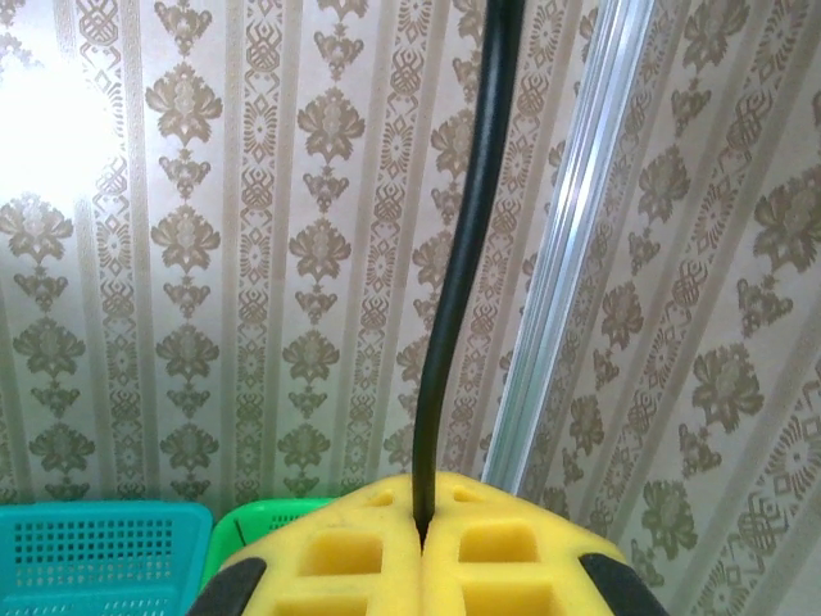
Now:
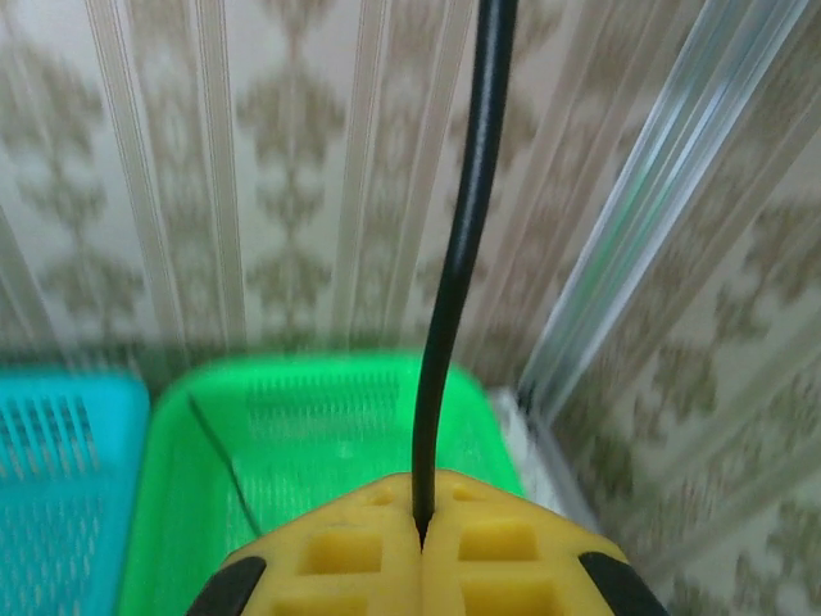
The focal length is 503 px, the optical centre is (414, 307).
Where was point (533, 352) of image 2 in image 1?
hidden
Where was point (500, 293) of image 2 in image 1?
[443, 456]
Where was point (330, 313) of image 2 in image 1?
[329, 470]
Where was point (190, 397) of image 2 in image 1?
[235, 519]
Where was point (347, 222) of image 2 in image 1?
[339, 411]
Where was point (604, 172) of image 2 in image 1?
[496, 378]
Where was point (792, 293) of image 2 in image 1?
[589, 447]
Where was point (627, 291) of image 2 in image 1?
[525, 453]
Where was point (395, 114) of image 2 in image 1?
[365, 352]
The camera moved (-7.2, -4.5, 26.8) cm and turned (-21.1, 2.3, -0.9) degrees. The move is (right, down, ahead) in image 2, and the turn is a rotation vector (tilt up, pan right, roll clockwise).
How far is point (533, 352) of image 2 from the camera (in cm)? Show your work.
In image 1: hidden, so can't triangulate
Estimated depth ≈ 55.9 cm
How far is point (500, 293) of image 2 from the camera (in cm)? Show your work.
In image 1: (443, 456)
Lens distortion: small
Corrected for the turn = (443, 456) rotated by (21.1, -2.3, 0.9) degrees = (421, 267)
Shift in x = 421 - 500 = -79 px
Pixels from centre = 421 - 414 = 7 px
Depth = (focal length × move right - pixels from centre × move ahead) / shift = (503 × (-7.2) - 7 × 26.8) / (-79) = (-3621.6 - 187.6) / (-79) = -3809.2 / (-79) = 48.2 cm
